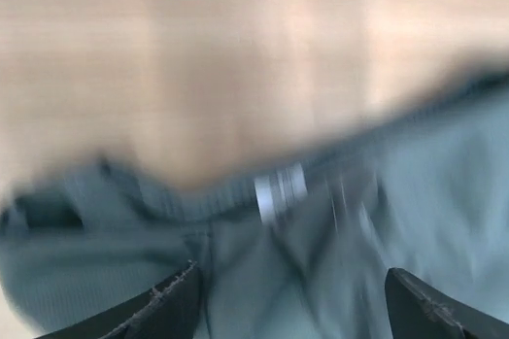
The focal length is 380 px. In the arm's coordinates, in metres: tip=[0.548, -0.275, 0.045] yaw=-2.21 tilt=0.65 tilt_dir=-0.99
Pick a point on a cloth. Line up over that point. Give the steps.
Cloth: at (285, 319)
Where the gripper would land: (289, 261)
Offset right in the image ≈ -0.002 m
Offset up in the image ≈ -0.025 m
Image right, in the arm's axes = (cos(yaw), sin(yaw)) = (cos(-2.21), sin(-2.21)) = (-0.597, -0.803)
Image up, in the arm's axes = (-sin(yaw), cos(yaw)) = (0.803, -0.597)
Move = offset right × image right + offset up × image up = -0.002 × (-0.597, -0.803) + (-0.025) × (0.803, -0.597) = (-0.019, 0.017) m
New position = tip + move = (0.548, -0.275) + (-0.019, 0.017) = (0.529, -0.258) m
Distance to move = √((-0.019)² + 0.017²) = 0.025 m
Already lined up (within 0.02 m)? 0.025 ≥ 0.02, so no
